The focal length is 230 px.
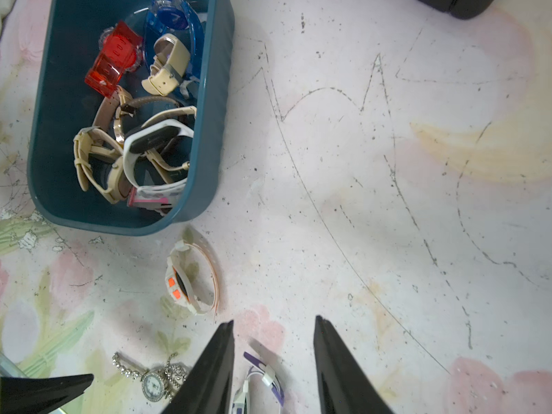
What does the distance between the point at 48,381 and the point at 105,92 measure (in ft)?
0.732

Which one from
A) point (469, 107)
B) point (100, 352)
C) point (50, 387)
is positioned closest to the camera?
point (50, 387)

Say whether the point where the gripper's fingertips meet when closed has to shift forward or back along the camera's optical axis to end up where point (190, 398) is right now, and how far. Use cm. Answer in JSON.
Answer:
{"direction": "back", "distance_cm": 3.6}

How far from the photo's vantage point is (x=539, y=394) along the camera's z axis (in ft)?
0.559

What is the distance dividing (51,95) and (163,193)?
0.143 metres

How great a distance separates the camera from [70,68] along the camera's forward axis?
0.217 m

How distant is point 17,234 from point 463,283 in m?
0.479

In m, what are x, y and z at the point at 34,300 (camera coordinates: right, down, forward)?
(-0.286, 0.103, 0.270)

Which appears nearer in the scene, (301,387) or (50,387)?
(50,387)

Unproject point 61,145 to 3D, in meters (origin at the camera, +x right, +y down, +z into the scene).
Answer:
(-0.203, -0.055, 0.214)

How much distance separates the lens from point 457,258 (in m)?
0.185

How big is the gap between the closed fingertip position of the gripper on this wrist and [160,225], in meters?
0.114

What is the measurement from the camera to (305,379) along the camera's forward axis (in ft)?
0.667

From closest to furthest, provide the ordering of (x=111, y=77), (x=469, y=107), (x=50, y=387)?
1. (x=50, y=387)
2. (x=469, y=107)
3. (x=111, y=77)

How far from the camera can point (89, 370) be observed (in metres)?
0.249

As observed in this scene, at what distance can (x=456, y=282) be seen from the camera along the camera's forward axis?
0.605ft

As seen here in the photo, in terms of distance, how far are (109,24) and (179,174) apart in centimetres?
18.5

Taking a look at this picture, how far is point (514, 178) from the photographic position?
18.0 cm

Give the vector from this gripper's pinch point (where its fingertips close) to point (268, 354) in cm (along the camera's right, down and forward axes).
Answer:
(-0.6, 7.5, 11.5)

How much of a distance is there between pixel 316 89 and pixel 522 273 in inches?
8.32

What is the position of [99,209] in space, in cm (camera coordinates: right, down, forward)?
(-17.4, 0.3, 22.5)

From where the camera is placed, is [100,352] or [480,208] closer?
[480,208]

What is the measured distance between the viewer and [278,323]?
0.211 m

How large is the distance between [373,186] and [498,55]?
0.136 meters

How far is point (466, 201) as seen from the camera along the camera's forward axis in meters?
0.186

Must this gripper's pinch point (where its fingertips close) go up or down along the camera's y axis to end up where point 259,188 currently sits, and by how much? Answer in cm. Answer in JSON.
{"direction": "up", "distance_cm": 6.5}
